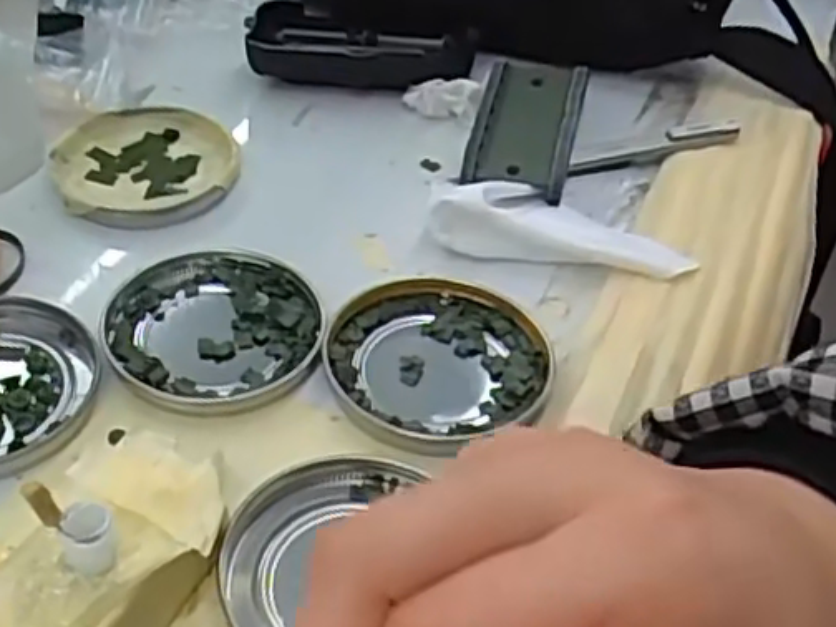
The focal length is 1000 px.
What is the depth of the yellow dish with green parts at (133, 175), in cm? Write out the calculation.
Opposite edges: (52, 177), (241, 157)
Actual span ≈ 8.3 cm
Apparent span = √((241 - 52)² + (177 - 157)²) = 190 px
Depth = focal length × actual span / apparent span = 1000 × 8.3 / 190 = 43.7 cm
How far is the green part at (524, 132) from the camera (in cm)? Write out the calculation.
Opposite edges: (582, 67), (549, 204)
Actual span ≈ 6.4 cm
Apparent span = √((582 - 549)² + (204 - 67)²) = 141 px
Depth = focal length × actual span / apparent span = 1000 × 6.4 / 141 = 45.4 cm
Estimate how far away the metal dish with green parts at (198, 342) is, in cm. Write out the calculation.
Opposite edges: (99, 331), (323, 331)
Actual span ≈ 8.3 cm
Apparent span = 323 - 99 = 224 px
Depth = focal length × actual span / apparent span = 1000 × 8.3 / 224 = 37.1 cm
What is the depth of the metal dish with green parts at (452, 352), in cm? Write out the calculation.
Opposite edges: (323, 360), (554, 360)
Actual span ≈ 8.2 cm
Apparent span = 554 - 323 = 231 px
Depth = focal length × actual span / apparent span = 1000 × 8.2 / 231 = 35.5 cm
